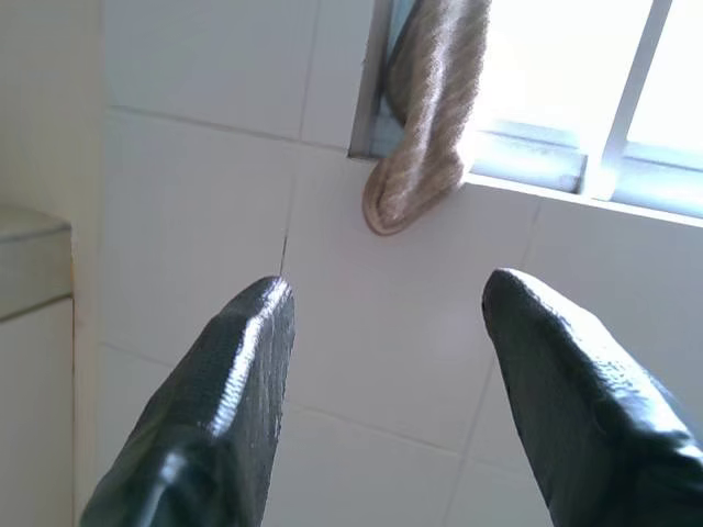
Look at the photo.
pixel of the towel: (430, 103)
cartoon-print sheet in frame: false
